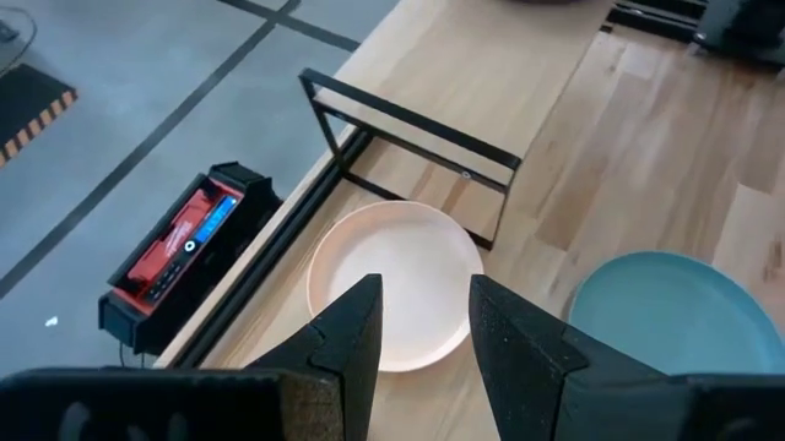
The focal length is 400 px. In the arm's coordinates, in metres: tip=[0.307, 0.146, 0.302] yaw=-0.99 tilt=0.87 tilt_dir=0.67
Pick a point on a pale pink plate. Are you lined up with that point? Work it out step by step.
Pale pink plate: at (393, 288)
Spot straight below the gripper: (443, 402)
Error right in the image ≈ -0.048 m
Error up in the image ≈ 0.115 m
Image right, in the arm's axes = (cos(yaw), sin(yaw)) = (cos(-0.99), sin(-0.99)) = (0.549, -0.836)
Image up, in the arm's axes = (-sin(yaw), cos(yaw)) = (0.836, 0.549)
Move = error right × image right + error up × image up = -0.048 × (0.549, -0.836) + 0.115 × (0.836, 0.549) = (0.070, 0.103) m
New position = tip + move = (0.307, 0.146) + (0.070, 0.103) = (0.377, 0.249) m
Distance to move = √(0.070² + 0.103²) = 0.125 m
Lined up (within 0.02 m)? 0.125 ≥ 0.02, so no
